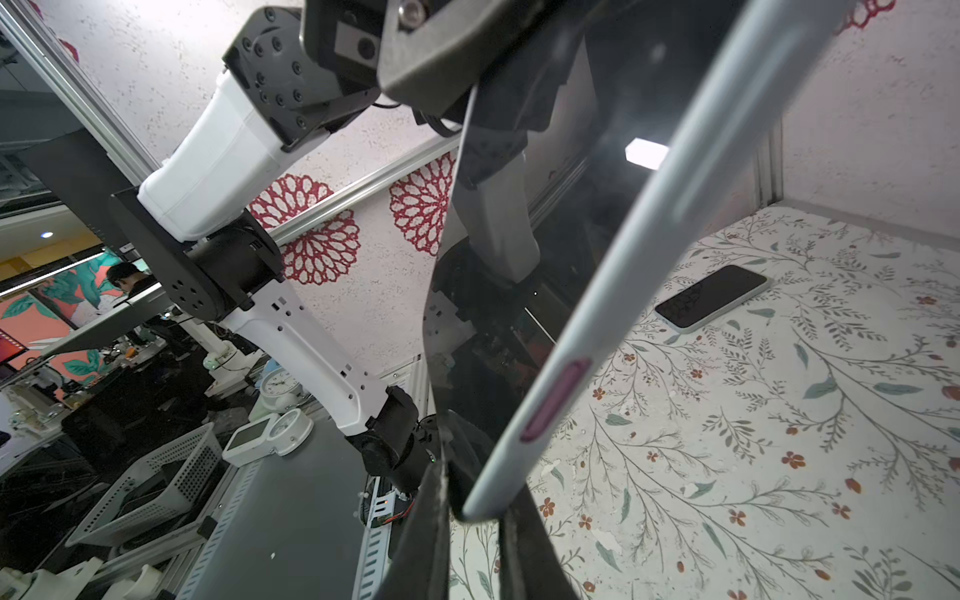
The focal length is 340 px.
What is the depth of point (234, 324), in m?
0.342
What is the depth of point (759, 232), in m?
0.598
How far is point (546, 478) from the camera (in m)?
0.423
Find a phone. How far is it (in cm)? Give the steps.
Location: (731, 284)
Edges: (667, 322), (754, 272)
Size in pixels = √((754 - 667)² + (322 - 272)²) = 100 px
True size ≈ 15.0 cm
Distance from the camera = focal length · true size / size in pixels = 340 · 15.0 / 100 = 51.0 cm
